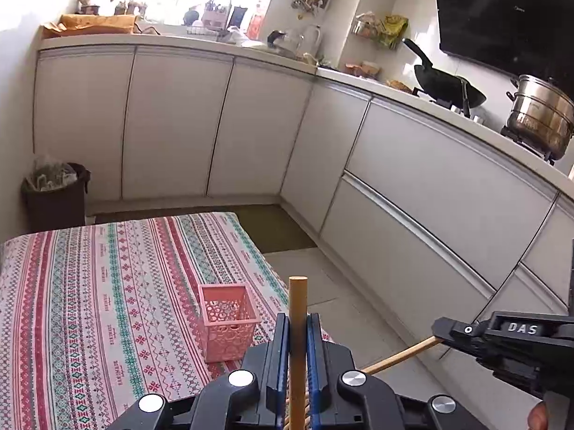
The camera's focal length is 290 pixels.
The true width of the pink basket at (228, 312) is 7.5 centimetres.
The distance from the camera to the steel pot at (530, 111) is 62.3 centimetres.
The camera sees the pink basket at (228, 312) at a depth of 43.5 centimetres.
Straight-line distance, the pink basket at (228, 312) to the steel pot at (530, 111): 102.9 centimetres.
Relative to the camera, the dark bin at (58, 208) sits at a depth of 68.1 centimetres.
